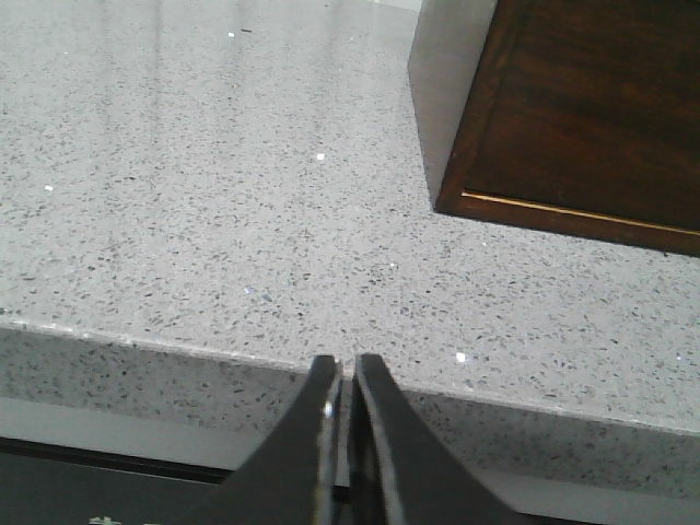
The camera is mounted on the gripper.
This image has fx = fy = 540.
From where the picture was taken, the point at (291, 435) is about 75 mm away.
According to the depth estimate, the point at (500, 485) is 202 mm from the camera.
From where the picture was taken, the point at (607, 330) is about 223 mm away.
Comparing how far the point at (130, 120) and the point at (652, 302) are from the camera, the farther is the point at (130, 120).
